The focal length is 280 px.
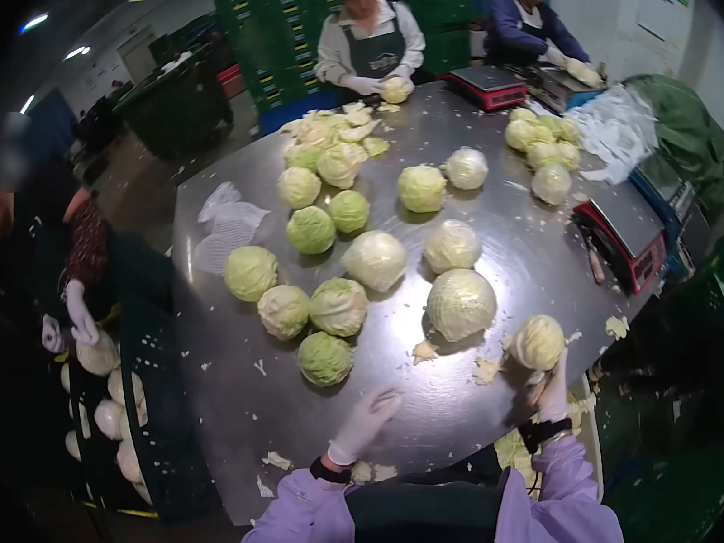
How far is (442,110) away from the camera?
96.7 cm

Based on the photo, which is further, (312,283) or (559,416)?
(312,283)

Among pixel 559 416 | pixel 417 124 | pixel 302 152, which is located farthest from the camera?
pixel 417 124

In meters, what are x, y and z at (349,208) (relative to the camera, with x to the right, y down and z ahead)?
(-0.031, -0.152, 0.669)

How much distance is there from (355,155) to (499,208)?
44.5 centimetres

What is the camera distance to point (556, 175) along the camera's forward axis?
610mm

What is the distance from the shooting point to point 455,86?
0.98 metres

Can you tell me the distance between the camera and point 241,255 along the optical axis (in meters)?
0.61

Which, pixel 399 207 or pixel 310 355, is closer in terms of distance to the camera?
pixel 310 355

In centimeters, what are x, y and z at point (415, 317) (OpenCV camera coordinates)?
(12.0, 10.4, 61.7)

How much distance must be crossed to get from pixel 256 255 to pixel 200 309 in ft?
0.94

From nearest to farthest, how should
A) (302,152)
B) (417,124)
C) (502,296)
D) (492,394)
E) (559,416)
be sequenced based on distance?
1. (559,416)
2. (492,394)
3. (502,296)
4. (302,152)
5. (417,124)

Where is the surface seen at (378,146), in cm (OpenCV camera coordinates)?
(5.1, -42.4, 87.8)

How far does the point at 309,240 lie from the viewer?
655 mm

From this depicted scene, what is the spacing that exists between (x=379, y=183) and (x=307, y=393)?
599 mm

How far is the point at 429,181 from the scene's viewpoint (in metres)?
0.64

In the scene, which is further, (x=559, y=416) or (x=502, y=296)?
(x=502, y=296)

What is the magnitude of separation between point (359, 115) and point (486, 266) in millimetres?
754

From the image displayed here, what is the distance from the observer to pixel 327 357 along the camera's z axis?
51.0cm

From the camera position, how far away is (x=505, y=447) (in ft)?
2.29

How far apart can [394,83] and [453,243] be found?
0.77 meters

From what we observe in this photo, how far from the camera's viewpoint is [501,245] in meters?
0.66

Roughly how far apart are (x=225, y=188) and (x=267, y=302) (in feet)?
1.88
